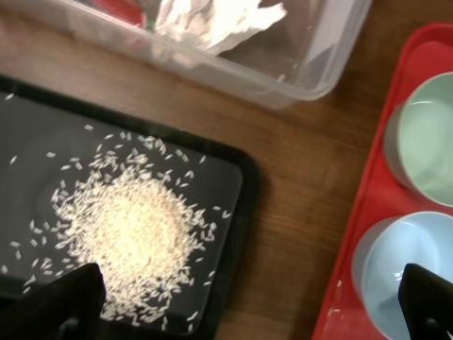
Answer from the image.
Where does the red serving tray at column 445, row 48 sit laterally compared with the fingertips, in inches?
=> 7.9in to the right
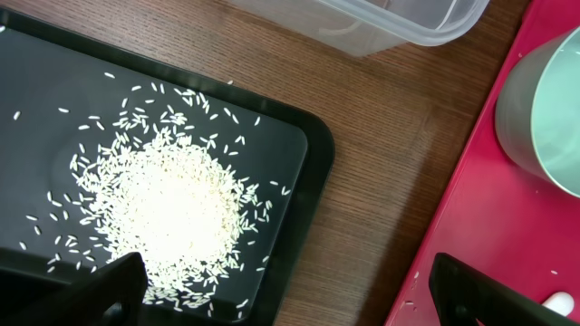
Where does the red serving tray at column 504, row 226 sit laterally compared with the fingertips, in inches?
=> 7.1in to the right
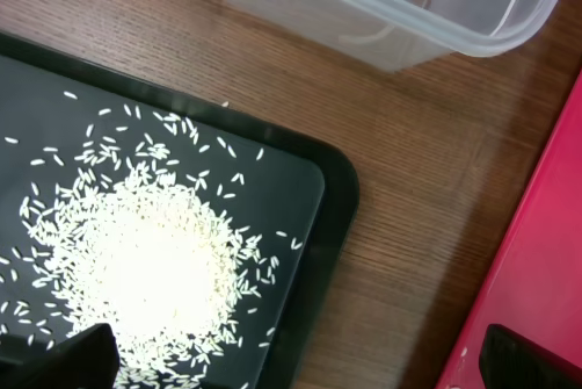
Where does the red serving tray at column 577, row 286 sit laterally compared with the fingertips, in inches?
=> 7.1in to the right
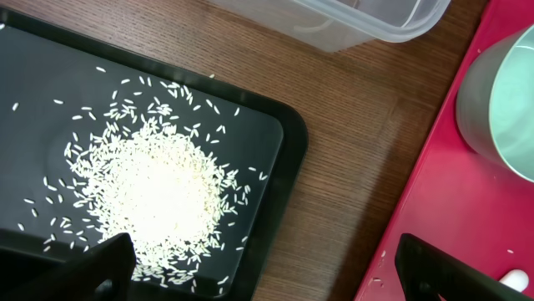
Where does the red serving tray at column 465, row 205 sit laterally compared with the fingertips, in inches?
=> 7.1in to the right
